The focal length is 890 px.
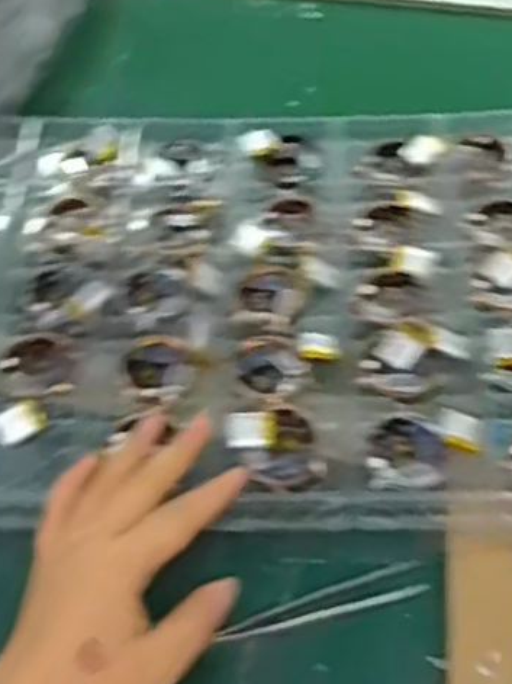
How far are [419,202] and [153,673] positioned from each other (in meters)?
0.340

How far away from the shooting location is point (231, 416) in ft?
1.557

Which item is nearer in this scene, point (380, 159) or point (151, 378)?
point (151, 378)

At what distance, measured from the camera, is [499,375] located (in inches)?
19.15

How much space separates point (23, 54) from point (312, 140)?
0.235 meters

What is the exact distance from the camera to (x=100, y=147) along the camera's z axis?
61.8 cm

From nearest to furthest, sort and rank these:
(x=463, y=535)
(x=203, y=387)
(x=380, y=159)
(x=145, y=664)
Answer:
(x=145, y=664)
(x=463, y=535)
(x=203, y=387)
(x=380, y=159)

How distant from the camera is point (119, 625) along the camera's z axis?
0.381 m

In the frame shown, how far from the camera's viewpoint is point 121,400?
0.490m

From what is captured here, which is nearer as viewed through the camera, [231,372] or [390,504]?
[390,504]

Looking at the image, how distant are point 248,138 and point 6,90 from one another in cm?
20.1

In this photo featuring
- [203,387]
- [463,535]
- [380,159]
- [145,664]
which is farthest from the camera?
[380,159]

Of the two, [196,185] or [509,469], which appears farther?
[196,185]

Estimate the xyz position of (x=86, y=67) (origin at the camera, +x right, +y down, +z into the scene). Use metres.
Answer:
(-0.150, -0.242, 0.786)

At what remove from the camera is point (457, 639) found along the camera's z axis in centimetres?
42.8

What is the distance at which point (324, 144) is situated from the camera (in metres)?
0.616

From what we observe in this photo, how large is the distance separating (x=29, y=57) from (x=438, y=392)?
416 millimetres

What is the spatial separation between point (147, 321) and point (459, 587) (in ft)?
0.756

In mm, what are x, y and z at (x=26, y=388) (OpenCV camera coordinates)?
(-131, 26, 506)

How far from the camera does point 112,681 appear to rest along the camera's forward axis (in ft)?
1.229

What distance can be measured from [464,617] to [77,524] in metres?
0.191

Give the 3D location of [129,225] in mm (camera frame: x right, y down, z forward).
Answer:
(-83, -76, 587)

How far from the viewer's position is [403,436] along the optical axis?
0.471 m
